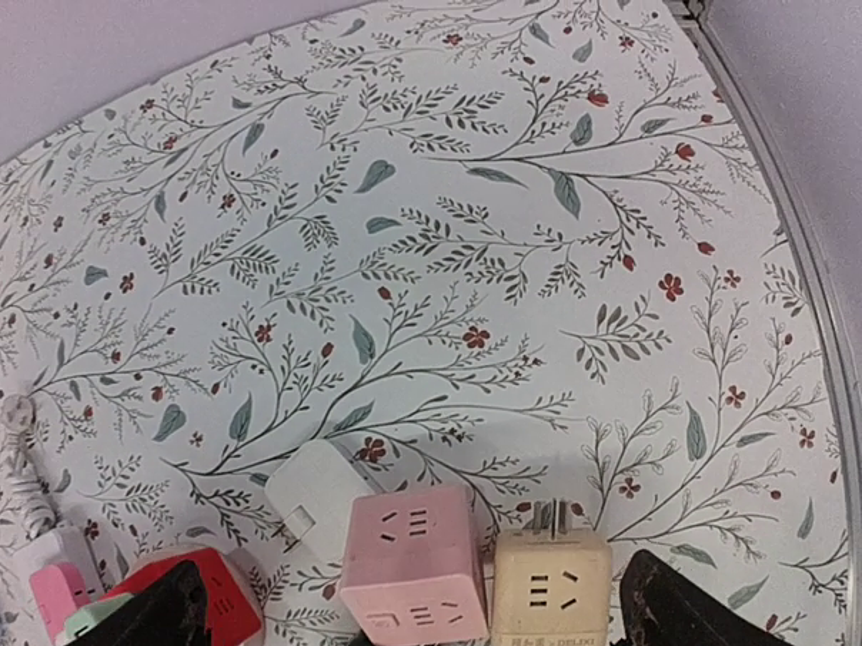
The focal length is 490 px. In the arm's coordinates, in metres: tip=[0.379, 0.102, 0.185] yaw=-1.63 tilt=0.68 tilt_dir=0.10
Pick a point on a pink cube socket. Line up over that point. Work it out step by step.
Pink cube socket: pixel (413, 585)
Where the gripper would land: (448, 518)
Error right in the image ~ -0.013 m
Error up in the image ~ -0.027 m
Image right, in the arm's axes = (cos(yaw), sin(yaw)) = (cos(-1.63), sin(-1.63)) = (-0.059, -0.998)
Image up, in the arm's axes = (-sin(yaw), cos(yaw)) = (0.998, -0.059)
Move = error right * image right + error up * image up = -0.013 * (-0.059, -0.998) + (-0.027) * (0.998, -0.059) = (-0.026, 0.015) m
Target = tip + move = (0.379, 0.102) + (-0.026, 0.015) = (0.353, 0.117) m
Length of the move = sqrt((-0.026)**2 + 0.015**2) = 0.030 m
Lined up to begin with (within 0.02 m)? 0.030 >= 0.02, so no
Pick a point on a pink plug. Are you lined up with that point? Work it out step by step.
Pink plug: pixel (57, 585)
Where the gripper would land: (448, 518)
Error right in the image ~ -0.273 m
Error up in the image ~ -0.073 m
Image right, in the arm's axes = (cos(yaw), sin(yaw)) = (cos(-1.63), sin(-1.63)) = (-0.059, -0.998)
Image up, in the arm's axes = (-sin(yaw), cos(yaw)) = (0.998, -0.059)
Move = error right * image right + error up * image up = -0.273 * (-0.059, -0.998) + (-0.073) * (0.998, -0.059) = (-0.057, 0.277) m
Target = tip + move = (0.379, 0.102) + (-0.057, 0.277) = (0.322, 0.379) m
Length of the move = sqrt((-0.057)**2 + 0.277**2) = 0.283 m
Lined up (within 0.02 m)? 0.283 >= 0.02, so no
